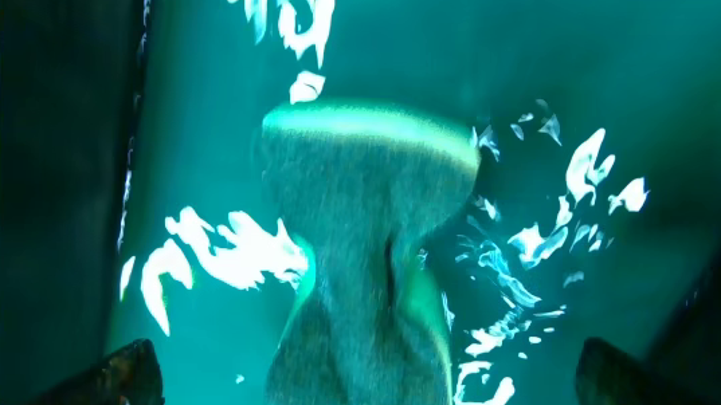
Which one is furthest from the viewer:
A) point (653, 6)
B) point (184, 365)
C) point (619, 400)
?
point (184, 365)

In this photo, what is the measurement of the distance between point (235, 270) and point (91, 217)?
4.3 cm

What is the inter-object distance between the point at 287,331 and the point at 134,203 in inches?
2.50

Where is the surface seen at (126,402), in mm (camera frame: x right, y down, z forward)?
(-44, 38, 82)

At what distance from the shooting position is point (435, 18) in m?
0.111

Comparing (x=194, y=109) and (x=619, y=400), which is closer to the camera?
(x=619, y=400)

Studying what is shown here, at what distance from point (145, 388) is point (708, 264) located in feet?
0.502

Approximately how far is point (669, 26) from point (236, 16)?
4.30 inches

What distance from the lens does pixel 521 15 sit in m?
0.109

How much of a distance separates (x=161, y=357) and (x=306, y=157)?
106 millimetres

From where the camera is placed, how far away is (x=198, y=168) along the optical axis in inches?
5.12

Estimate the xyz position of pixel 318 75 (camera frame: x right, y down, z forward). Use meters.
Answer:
(-0.011, -0.034, 0.118)

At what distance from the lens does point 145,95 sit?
0.406 ft

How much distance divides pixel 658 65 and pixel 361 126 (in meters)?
0.080

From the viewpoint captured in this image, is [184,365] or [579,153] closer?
[579,153]

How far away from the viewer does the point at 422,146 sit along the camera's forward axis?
92 mm

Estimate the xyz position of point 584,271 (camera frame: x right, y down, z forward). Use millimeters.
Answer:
(68, 21, 130)

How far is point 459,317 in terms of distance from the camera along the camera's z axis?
0.456 feet

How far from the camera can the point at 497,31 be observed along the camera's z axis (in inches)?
4.34

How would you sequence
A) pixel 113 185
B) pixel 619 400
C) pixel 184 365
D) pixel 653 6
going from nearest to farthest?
pixel 619 400 → pixel 653 6 → pixel 113 185 → pixel 184 365

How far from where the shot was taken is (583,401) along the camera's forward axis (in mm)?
91

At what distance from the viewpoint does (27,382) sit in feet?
0.400

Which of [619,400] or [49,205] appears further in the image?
[49,205]
